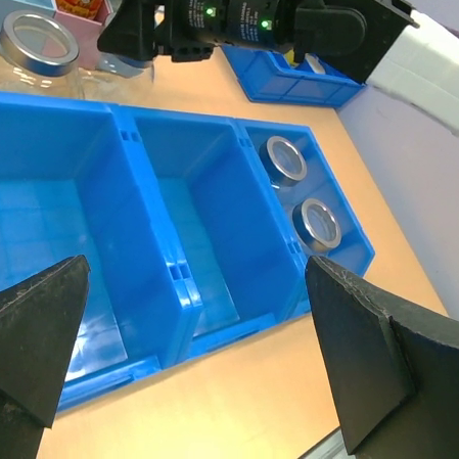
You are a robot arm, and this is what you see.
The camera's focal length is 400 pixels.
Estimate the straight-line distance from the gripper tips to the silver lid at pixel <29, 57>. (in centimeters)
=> 30.2 centimeters from the fingertips.
